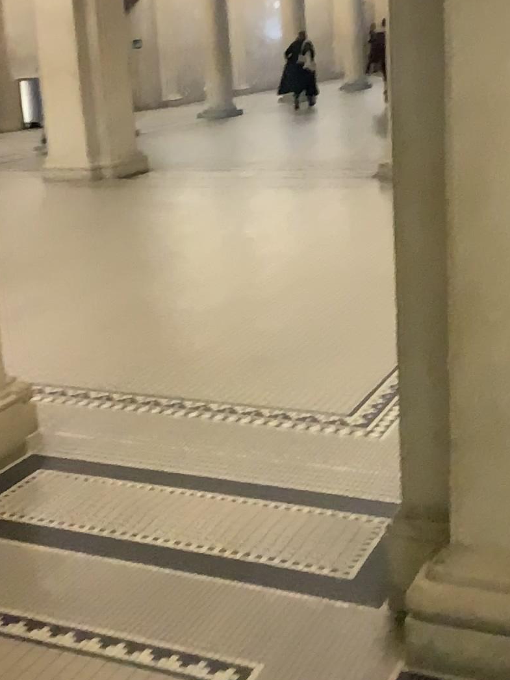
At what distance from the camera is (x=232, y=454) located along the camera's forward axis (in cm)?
394

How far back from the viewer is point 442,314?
2.47 meters

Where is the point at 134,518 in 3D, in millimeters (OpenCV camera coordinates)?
(-398, 592, 3470)

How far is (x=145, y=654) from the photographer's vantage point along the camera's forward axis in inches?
106

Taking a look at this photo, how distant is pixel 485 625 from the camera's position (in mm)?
2471

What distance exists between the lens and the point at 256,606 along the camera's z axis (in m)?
2.90

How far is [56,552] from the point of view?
10.7ft

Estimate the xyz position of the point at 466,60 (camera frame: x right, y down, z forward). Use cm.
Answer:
(45, -60, 219)

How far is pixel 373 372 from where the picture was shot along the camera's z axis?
15.6ft

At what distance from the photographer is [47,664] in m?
2.67

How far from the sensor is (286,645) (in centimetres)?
271
